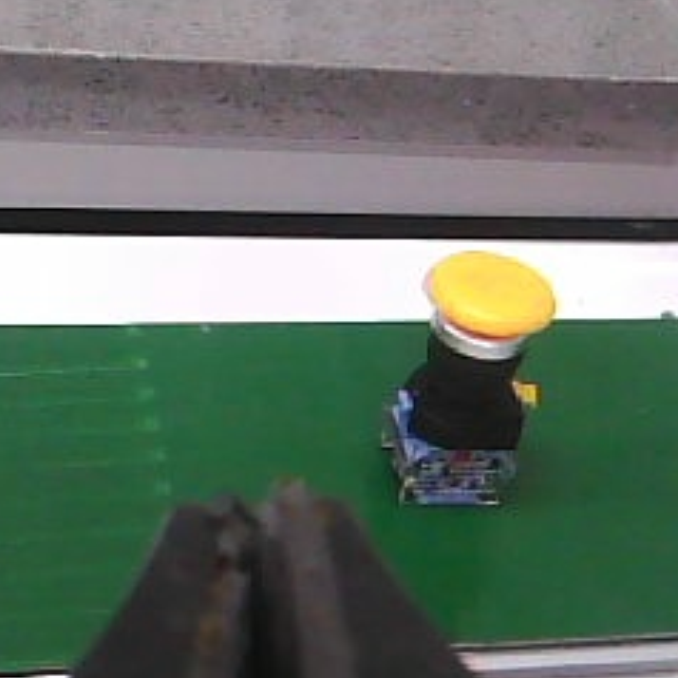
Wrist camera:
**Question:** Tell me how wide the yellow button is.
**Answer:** 0.036 m

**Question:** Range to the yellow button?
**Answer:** 0.392 m

